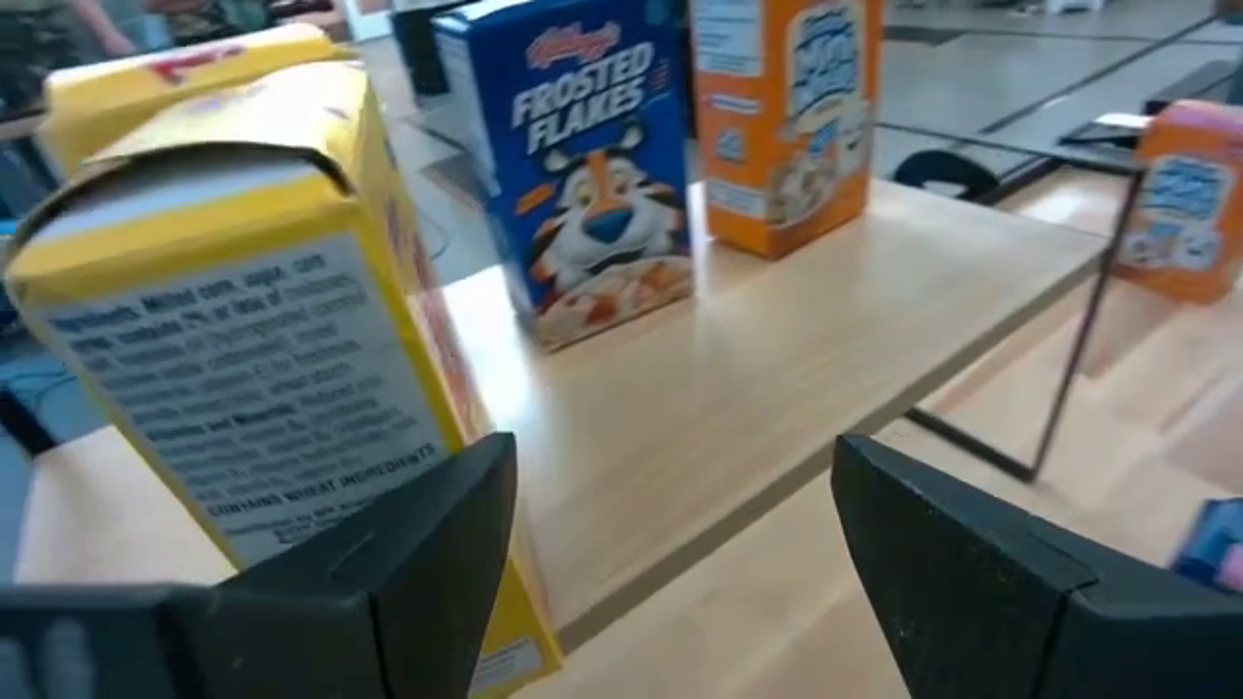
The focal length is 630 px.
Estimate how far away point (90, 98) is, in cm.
14.9
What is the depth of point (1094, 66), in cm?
344.4
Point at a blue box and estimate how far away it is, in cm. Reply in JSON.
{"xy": [564, 68], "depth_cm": 20.2}
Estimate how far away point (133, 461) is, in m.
0.23
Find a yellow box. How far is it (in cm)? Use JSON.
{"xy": [208, 280], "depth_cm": 7.8}
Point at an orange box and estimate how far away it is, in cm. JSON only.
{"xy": [787, 51], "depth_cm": 24.0}
